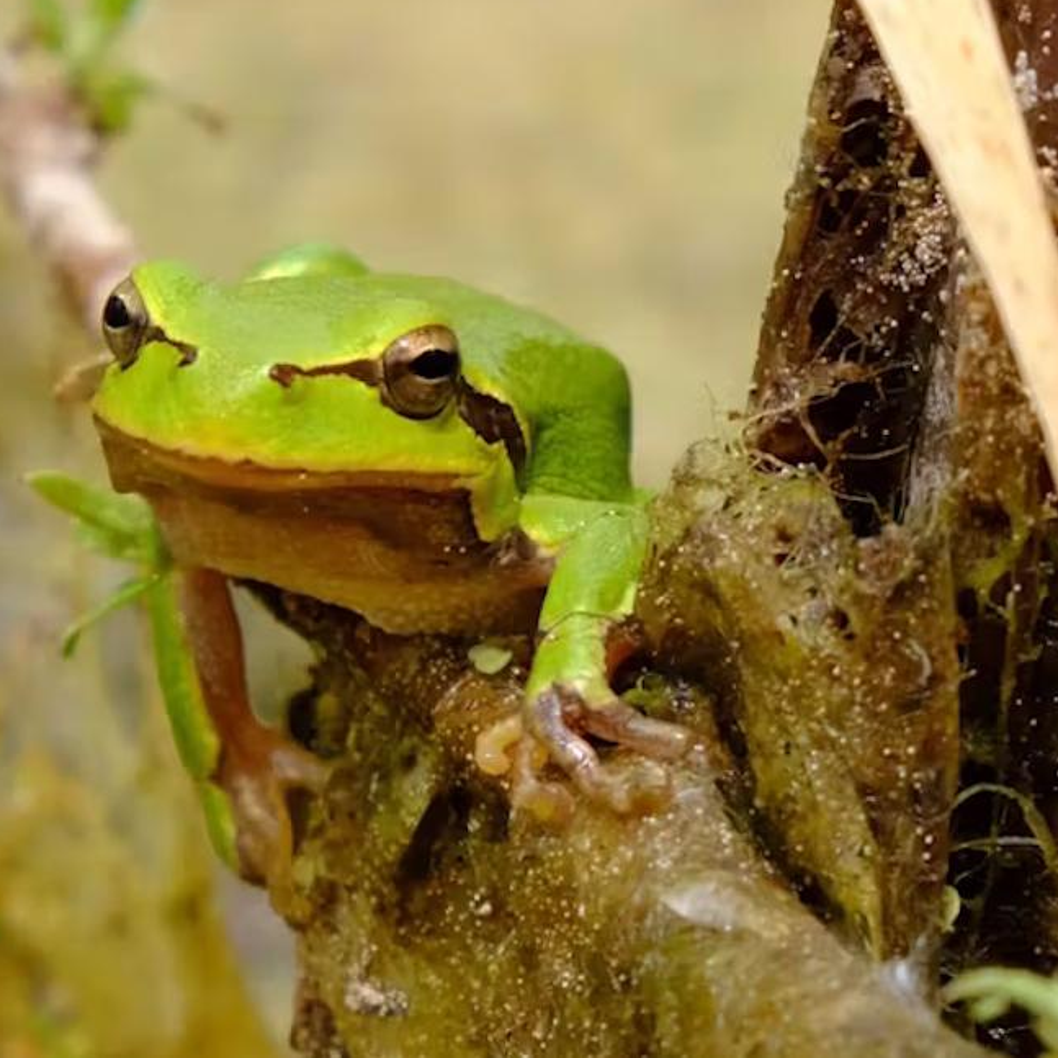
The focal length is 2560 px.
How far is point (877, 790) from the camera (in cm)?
7.5
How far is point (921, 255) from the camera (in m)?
0.078
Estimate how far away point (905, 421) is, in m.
0.079
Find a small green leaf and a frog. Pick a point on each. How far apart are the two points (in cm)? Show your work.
Small green leaf: at (103, 517), depth: about 10.3 cm
Frog: at (373, 512), depth: about 9.2 cm
Difference in the image plane: about 1.1 cm
Depth difference = 10.3 - 9.2 = 1.1 cm
Total distance = sqrt(difference in the image plane^2 + depth difference^2) = sqrt(1.1^2 + 1.1^2) = 1.6 cm
